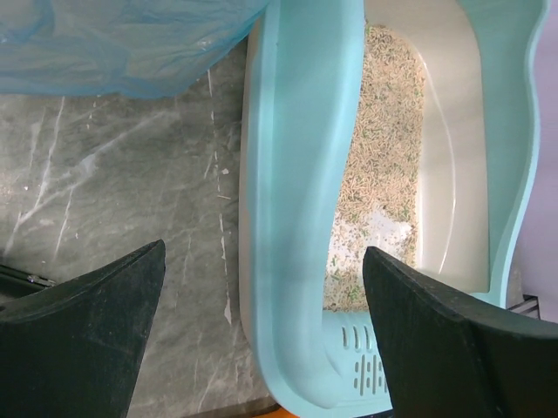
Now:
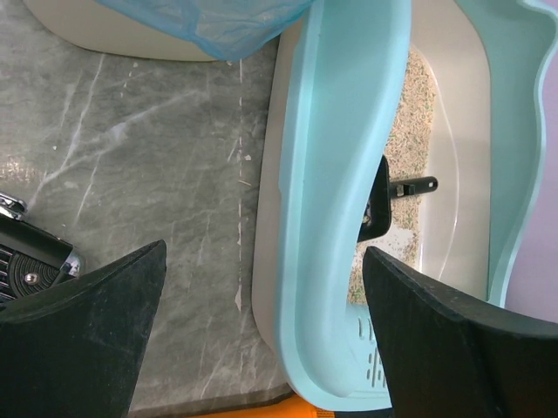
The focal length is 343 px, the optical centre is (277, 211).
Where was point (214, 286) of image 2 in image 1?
[201, 303]
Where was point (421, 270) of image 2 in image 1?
[422, 264]
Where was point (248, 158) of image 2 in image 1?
[226, 171]
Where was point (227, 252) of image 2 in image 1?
[212, 268]
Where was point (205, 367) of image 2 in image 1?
[199, 382]
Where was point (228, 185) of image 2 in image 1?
[207, 201]
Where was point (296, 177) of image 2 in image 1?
[263, 195]
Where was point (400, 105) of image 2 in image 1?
[385, 97]
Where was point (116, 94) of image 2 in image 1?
[82, 127]
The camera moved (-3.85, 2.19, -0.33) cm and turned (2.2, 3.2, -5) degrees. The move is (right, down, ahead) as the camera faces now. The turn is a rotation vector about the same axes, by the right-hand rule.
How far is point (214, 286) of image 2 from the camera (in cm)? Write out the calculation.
Match in image 1: (201, 303)
Lens distortion: small
With the camera's turn undone = (201, 303) rotated by (-2.2, -3.2, 5) degrees = (171, 311)
Disparity in x = 171 − 214 = -43 px
Pixels from centre = 171 − 277 = -106 px
Depth = (focal length × move right − pixels from centre × move ahead) ÷ disparity = (343 × (-3.85) − (-106) × (-0.33)) ÷ (-43) = (-1320.55 − 34.98) ÷ (-43) = -1355.53 ÷ (-43) = 31.5 cm
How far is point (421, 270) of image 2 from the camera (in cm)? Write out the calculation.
Match in image 1: (422, 264)
Lens distortion: small
With the camera's turn undone = (422, 264) rotated by (-2.2, -3.2, 5) degrees = (395, 288)
Disparity in x = 395 − 421 = -26 px
Pixels from centre = 395 − 277 = 118 px
Depth = (focal length × move right − pixels from centre × move ahead) ÷ disparity = (343 × (-3.85) − 118 × (-0.33)) ÷ (-26) = (-1320.55 − (-38.94)) ÷ (-26) = -1281.61 ÷ (-26) = 49.3 cm
